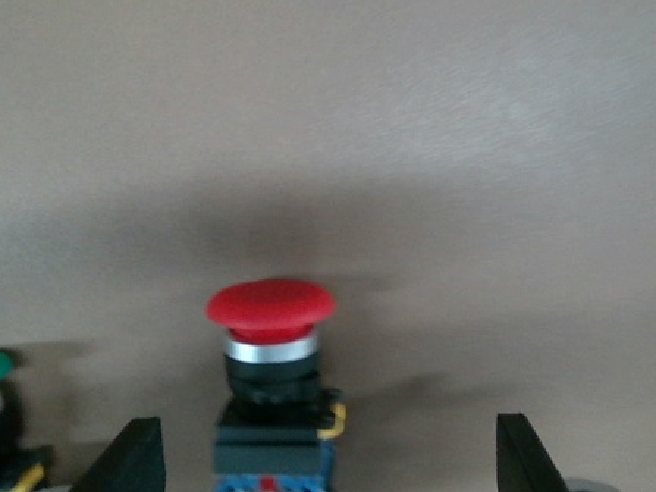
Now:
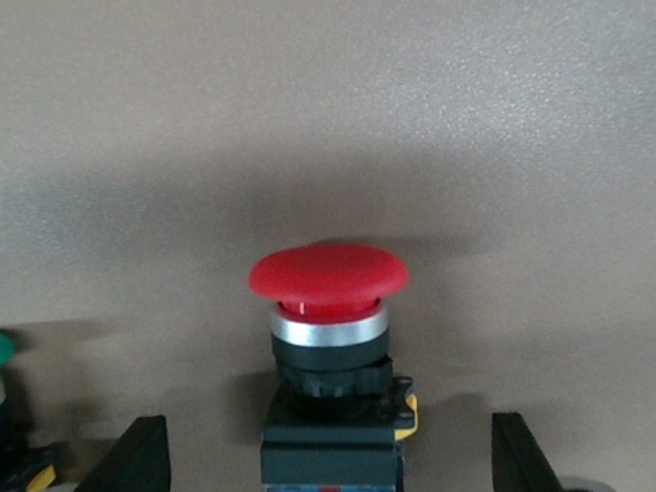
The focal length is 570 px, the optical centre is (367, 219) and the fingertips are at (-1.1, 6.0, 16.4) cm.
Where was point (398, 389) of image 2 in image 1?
[326, 398]
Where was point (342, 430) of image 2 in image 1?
[279, 431]
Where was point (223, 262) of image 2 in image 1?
[189, 292]
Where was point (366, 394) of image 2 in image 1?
[298, 401]
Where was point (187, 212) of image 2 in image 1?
[159, 252]
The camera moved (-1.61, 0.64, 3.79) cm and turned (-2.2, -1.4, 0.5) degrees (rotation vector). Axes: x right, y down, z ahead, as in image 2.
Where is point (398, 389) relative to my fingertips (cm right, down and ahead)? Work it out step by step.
Match in image 1: (326, 398)
Lens distortion: small
With the camera's turn undone = (326, 398) rotated by (2.2, 1.4, -0.5) degrees = (342, 374)
Disparity in x = 342 − 398 = -56 px
Pixels from centre = 342 − 367 = -25 px
Depth = (focal length × move right − pixels from centre × move ahead) ÷ disparity = (570 × (-1.61) − (-25) × 3.79) ÷ (-56) = (-917.7 − (-94.75)) ÷ (-56) = -822.95 ÷ (-56) = 14.7 cm
Right of the camera = (x − centre x) × depth ÷ focal length = (398 − 367) × 14.7 ÷ 570 = 0.8 cm
Down from the camera = (y − centre y) × depth ÷ focal length = (389 − 219) × 14.7 ÷ 570 = 4.4 cm
Offset = (right, down, depth) − fingertips = (0.8, 4.4, 14.7) − (-1.1, 6.0, 16.4) = (1.9, -1.6, -1.7) cm
Between the fingers? maybe
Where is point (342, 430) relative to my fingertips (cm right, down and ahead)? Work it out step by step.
Match in image 1: (279, 431)
Lens distortion: small
With the camera's turn undone = (279, 431) rotated by (2.2, 1.4, -0.5) degrees = (296, 406)
Disparity in x = 296 − 342 = -46 px
Pixels from centre = 296 − 367 = -71 px
Depth = (focal length × move right − pixels from centre × move ahead) ÷ disparity = (570 × (-1.61) − (-71) × 3.79) ÷ (-46) = (-917.7 − (-269.09)) ÷ (-46) = -648.61 ÷ (-46) = 14.1 cm
Right of the camera = (x − centre x) × depth ÷ focal length = (342 − 367) × 14.1 ÷ 570 = -0.6 cm
Down from the camera = (y − centre y) × depth ÷ focal length = (430 − 219) × 14.1 ÷ 570 = 5.2 cm
Offset = (right, down, depth) − fingertips = (-0.6, 5.2, 14.1) − (-1.1, 6.0, 16.4) = (0.5, -0.8, -2.3) cm
Between the fingers? yes
